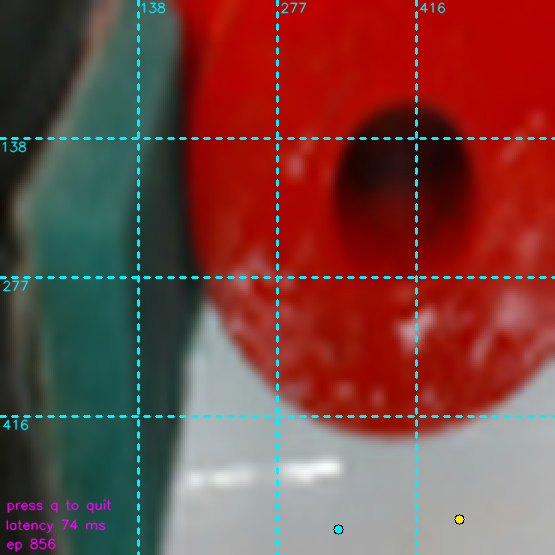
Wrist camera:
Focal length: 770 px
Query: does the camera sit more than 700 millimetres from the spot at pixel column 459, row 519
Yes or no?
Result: no
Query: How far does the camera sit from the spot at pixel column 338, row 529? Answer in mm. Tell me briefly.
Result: It's roughly 300 millimetres from the lens.
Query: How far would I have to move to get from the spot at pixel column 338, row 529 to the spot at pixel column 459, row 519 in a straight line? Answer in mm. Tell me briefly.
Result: Approximately 49 millimetres.
